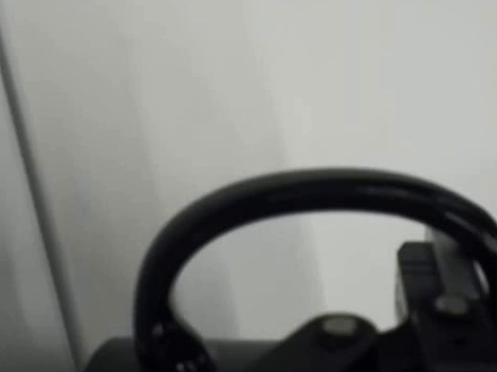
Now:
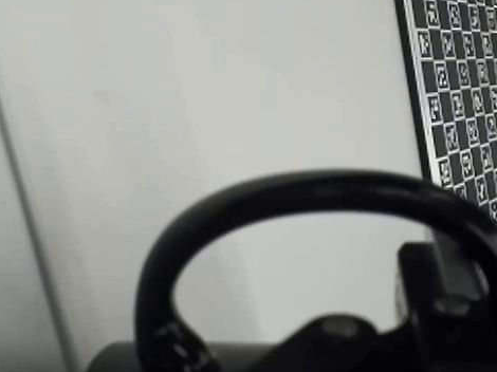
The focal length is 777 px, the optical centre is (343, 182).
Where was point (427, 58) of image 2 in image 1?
out of view
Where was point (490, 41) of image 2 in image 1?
out of view
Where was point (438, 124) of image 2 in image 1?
out of view
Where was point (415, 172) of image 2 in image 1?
out of view
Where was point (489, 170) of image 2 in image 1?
out of view
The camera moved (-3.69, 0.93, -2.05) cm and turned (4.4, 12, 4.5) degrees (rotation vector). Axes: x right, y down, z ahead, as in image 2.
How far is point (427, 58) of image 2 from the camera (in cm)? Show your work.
In image 1: out of view, so can't triangulate
Depth ≈ 50.0 cm
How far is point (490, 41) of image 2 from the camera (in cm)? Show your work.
In image 1: out of view, so can't triangulate
Depth ≈ 62.4 cm
